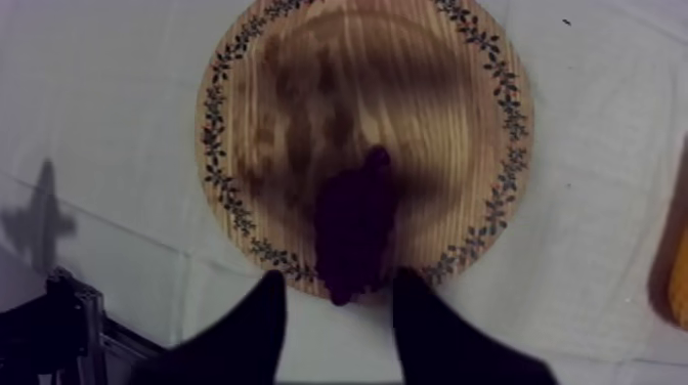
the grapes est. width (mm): 64
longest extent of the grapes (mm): 113
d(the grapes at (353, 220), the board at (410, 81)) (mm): 128
